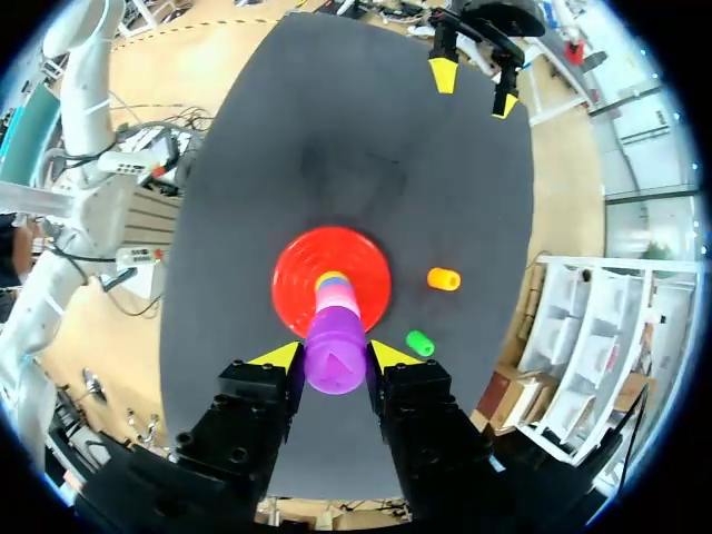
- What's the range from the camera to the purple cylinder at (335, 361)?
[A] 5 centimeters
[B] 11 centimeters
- B
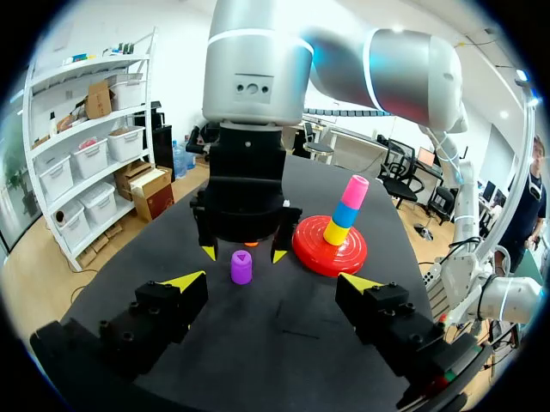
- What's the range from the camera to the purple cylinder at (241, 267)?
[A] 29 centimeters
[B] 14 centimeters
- A
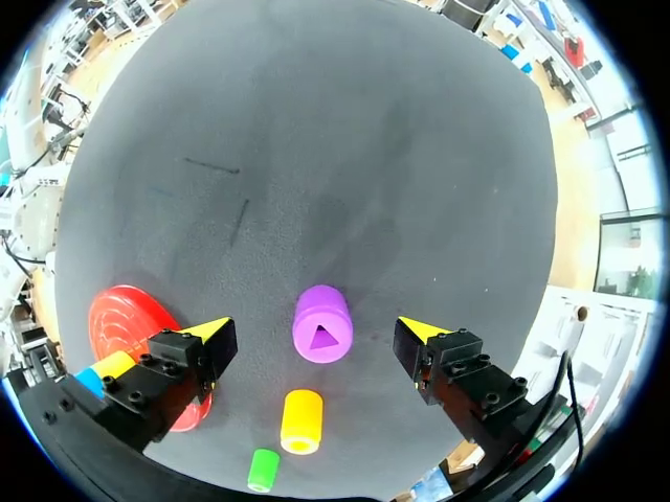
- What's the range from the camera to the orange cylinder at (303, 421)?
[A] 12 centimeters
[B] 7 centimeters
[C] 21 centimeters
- A
